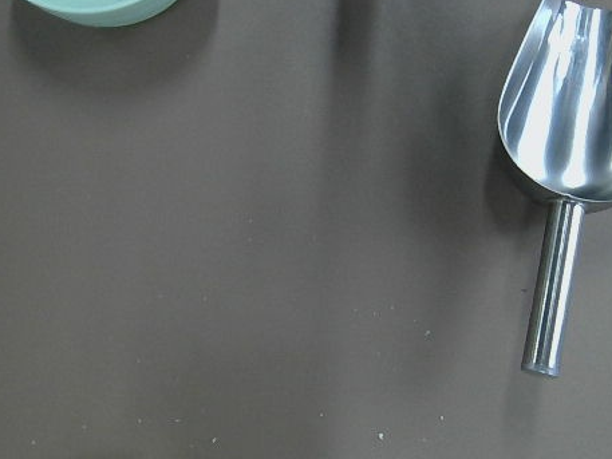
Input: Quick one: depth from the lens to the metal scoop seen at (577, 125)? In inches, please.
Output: 13.9 in
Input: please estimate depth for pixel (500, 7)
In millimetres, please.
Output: 393 mm
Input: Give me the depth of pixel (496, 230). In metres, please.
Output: 0.369 m
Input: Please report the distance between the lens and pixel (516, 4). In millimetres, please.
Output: 392 mm
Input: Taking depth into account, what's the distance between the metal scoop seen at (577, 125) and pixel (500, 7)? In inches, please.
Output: 3.8 in
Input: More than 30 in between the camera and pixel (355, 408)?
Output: nope
